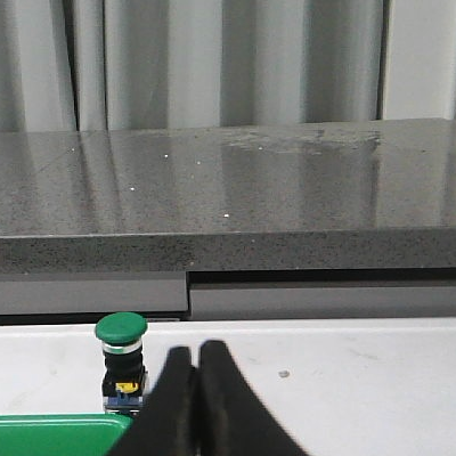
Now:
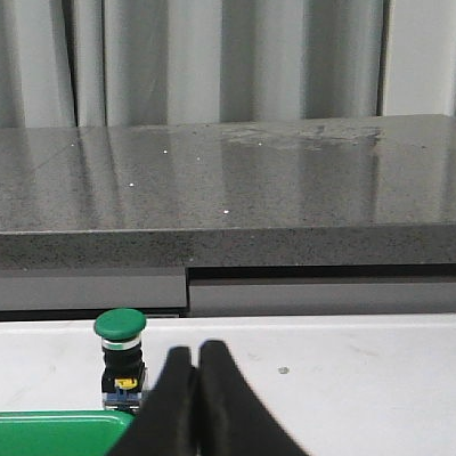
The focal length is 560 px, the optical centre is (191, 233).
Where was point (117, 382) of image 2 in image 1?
[118, 386]
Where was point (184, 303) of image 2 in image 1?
[184, 307]
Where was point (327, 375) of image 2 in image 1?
[328, 379]
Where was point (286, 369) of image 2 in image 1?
[287, 373]
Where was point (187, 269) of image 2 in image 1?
[188, 273]
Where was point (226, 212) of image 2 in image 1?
[226, 216]
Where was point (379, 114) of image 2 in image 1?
[378, 118]
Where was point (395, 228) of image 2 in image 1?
[394, 232]
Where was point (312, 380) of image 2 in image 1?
[313, 384]
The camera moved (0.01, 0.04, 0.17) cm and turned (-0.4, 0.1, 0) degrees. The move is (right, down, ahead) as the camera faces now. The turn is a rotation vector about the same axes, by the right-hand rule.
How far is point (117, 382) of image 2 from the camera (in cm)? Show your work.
In image 1: (118, 386)
Lens distortion: small
With the camera's turn undone = (118, 386) rotated by (0.4, -0.1, 0) degrees = (117, 382)
Shift in x = 117 − 117 = 0 px, too small to triangulate
Depth ≈ 41.0 cm
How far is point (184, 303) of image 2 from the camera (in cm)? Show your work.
In image 1: (184, 307)
Lens distortion: small
With the camera's turn undone = (184, 307) rotated by (0.4, -0.1, 0) degrees = (183, 303)
Shift in x = 183 − 184 = -1 px, too small to triangulate
Depth ≈ 57.5 cm
